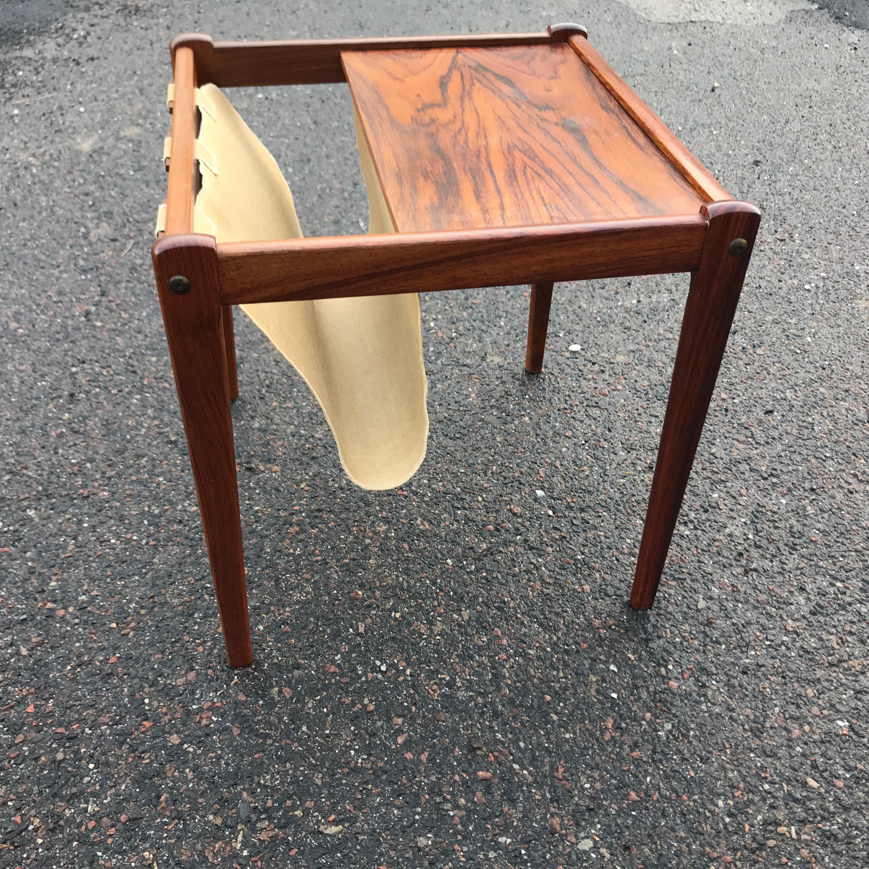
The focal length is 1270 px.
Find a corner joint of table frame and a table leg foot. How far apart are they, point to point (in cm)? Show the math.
Corner joint of table frame: at (180, 253), depth ≈ 109.8 cm
Table leg foot: at (208, 419), depth ≈ 119.8 cm
Difference in the image plane ≈ 14.2 cm
Depth difference = 119.8 − 109.8 = 10.0 cm
Straight-line distance = √(difference in the image plane² + depth difference²) = √(14.2² + 10.0²) = 17.4 cm
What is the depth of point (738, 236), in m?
1.181
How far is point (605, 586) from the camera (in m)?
1.549
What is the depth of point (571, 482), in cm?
170.4
